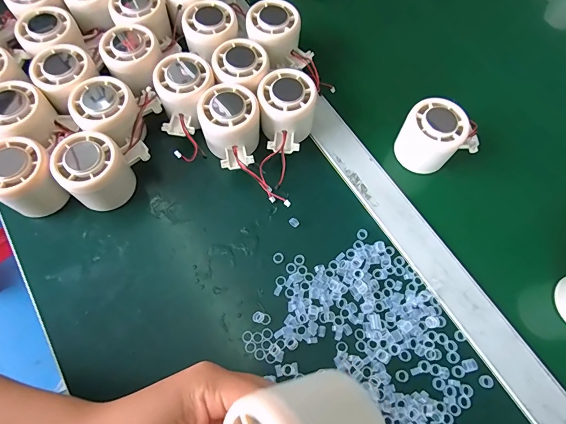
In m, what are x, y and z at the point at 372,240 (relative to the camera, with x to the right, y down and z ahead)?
(0.083, 0.026, 0.350)

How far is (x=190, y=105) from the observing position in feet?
1.138

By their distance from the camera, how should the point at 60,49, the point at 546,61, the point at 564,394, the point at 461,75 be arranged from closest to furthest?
the point at 564,394, the point at 60,49, the point at 546,61, the point at 461,75

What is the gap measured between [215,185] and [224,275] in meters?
0.092

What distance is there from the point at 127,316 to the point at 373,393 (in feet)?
0.704

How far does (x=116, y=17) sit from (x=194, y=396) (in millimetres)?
363

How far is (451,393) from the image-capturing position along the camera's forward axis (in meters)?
0.304

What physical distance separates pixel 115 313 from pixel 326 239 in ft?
0.645

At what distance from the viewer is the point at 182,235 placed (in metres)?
0.348

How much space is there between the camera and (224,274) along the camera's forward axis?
33.6 centimetres

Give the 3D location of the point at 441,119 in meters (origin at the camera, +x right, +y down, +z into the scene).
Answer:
(0.147, -0.086, 0.348)

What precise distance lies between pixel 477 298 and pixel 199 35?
366mm

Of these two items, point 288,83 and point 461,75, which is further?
point 461,75

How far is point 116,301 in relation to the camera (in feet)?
1.067

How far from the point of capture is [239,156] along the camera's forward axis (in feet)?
1.160

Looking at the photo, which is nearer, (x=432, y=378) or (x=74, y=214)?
(x=432, y=378)

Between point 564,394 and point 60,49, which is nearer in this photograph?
point 564,394

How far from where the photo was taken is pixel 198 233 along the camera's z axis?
34.9 cm

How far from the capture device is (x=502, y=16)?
2.079 feet

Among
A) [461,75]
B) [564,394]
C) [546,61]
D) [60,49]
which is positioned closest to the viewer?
[564,394]

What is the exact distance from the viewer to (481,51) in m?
0.646

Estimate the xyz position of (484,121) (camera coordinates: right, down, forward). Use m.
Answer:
(0.351, -0.157, 0.654)

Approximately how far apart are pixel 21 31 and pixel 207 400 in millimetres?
379
